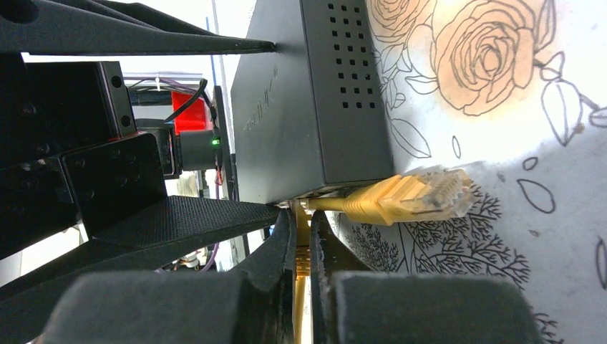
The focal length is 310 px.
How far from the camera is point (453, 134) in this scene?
0.262 ft

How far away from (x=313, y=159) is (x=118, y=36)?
78 millimetres

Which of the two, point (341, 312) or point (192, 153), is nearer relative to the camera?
point (341, 312)

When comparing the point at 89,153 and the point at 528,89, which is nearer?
the point at 528,89

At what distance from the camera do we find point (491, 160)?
71mm

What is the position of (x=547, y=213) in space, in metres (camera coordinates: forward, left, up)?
(0.060, -0.048, -0.007)

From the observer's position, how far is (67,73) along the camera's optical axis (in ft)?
0.464

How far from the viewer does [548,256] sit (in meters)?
0.061

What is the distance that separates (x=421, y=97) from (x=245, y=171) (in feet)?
0.452

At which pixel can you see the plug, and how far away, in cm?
(422, 195), 7.9 cm

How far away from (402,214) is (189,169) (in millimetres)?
437

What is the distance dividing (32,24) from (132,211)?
9.5 centimetres

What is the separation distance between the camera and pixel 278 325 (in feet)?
0.182

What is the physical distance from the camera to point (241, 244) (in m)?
0.436

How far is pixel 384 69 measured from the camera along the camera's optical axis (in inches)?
4.10

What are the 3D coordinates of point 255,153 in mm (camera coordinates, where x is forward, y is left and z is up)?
(175, 29, 12)

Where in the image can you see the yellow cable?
(300, 264)

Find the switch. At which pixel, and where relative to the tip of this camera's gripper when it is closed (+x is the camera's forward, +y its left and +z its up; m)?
(300, 107), offset (-0.044, 0.001, 0.041)

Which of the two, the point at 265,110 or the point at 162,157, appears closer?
the point at 265,110

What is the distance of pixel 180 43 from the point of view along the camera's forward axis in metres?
0.110
